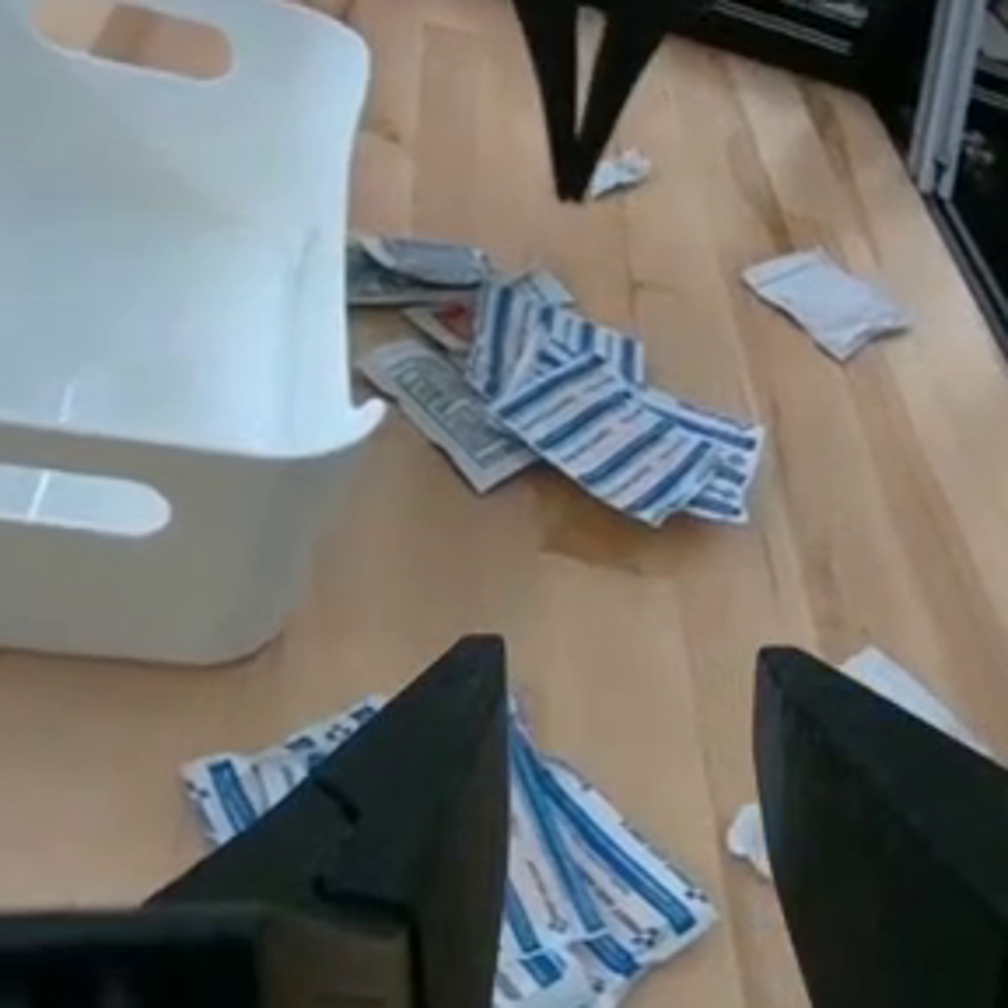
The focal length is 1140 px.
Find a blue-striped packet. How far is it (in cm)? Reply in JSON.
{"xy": [575, 411], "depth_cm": 36.6}
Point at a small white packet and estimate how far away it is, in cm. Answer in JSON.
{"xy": [848, 313], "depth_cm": 48.4}
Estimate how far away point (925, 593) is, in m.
0.376
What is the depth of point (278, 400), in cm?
33.4
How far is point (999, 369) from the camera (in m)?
0.499
